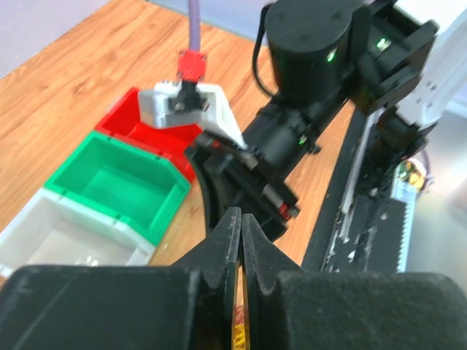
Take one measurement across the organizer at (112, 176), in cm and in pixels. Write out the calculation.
Real size ~ 18.4 cm
Edges: (71, 155), (177, 211)
Apparent size = sqrt((177 - 71)**2 + (211 - 155)**2) = 120 px
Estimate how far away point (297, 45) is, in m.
0.20
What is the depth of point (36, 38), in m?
0.69
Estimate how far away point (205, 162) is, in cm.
24.6
